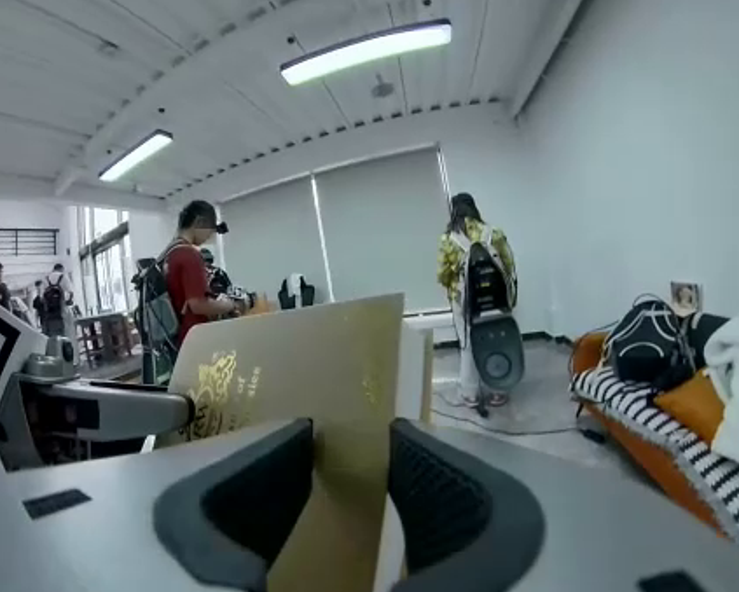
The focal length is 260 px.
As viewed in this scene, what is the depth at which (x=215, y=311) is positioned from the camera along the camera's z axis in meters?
1.182

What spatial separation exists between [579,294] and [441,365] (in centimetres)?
154.9

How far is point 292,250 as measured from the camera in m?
3.578

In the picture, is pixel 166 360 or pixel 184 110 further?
pixel 184 110

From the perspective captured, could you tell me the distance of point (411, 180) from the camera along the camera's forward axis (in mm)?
3142

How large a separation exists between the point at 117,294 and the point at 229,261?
3.612 metres

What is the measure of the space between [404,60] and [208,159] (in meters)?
2.647

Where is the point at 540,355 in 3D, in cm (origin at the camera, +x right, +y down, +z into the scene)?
(175.9, 60.4, 243.2)

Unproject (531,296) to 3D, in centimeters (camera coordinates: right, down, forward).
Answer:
(190.5, -0.2, 285.0)

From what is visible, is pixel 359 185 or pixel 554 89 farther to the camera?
pixel 359 185

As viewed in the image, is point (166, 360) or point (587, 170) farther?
point (587, 170)

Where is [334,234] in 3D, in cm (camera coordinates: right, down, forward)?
(-46.0, -81.4, 343.9)

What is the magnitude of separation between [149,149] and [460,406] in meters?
3.437

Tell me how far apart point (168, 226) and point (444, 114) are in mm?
4503

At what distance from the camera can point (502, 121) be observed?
2.659 meters

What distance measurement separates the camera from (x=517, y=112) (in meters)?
2.520

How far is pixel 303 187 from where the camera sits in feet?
11.260

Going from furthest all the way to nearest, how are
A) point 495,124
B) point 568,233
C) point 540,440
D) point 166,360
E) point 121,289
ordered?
point 121,289 → point 495,124 → point 568,233 → point 540,440 → point 166,360

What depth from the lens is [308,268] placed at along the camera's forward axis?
3.565 metres

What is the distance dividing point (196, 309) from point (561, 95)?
3177 millimetres

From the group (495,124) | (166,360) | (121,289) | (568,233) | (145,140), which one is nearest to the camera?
(166,360)

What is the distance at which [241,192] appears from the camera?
137.46 inches

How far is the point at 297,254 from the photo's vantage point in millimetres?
3571
